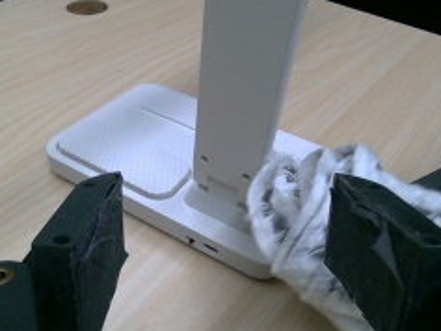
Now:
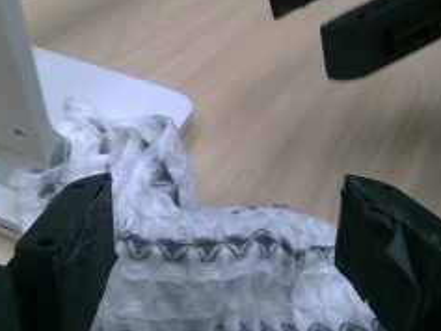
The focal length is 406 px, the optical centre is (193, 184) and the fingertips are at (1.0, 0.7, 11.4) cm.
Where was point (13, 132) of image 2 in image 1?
[241, 176]
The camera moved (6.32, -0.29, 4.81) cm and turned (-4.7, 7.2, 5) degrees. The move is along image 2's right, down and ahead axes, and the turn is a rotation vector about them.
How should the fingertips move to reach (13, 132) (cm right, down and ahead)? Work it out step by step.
Match in image 1: (241, 176)
Lens distortion: small
With the camera's turn undone = (241, 176) rotated by (4.7, -7.2, -5) degrees = (188, 141)
Parallax in x = 188 − 13 = 175 px
Pixels from centre = 188 − 193 = -5 px
Depth = (focal length × move right − pixels from centre × move ahead) ÷ parallax = (406 × 6.32 − (-5) × 4.81) ÷ 175 = (2565.92 − (-24.05)) ÷ 175 = 2589.97 ÷ 175 = 14.8 cm
Right of the camera = (x − centre x) × depth ÷ focal length = (13 − 193) × 14.8 ÷ 406 = -6.6 cm
Down from the camera = (y − centre y) × depth ÷ focal length = (132 − 184) × 14.8 ÷ 406 = -1.9 cm
Offset = (right, down, depth) − fingertips = (-6.6, -1.9, 14.8) − (1.0, 0.7, 11.4) = (-7.6, -2.6, 3.4) cm
Between the fingers? no
